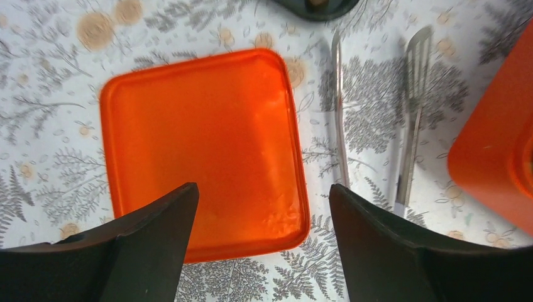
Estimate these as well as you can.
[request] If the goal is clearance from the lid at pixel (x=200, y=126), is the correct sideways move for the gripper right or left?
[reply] right
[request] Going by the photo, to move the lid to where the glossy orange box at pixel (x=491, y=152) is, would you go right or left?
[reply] right
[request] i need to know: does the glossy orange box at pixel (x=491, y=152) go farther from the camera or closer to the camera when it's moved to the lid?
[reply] farther
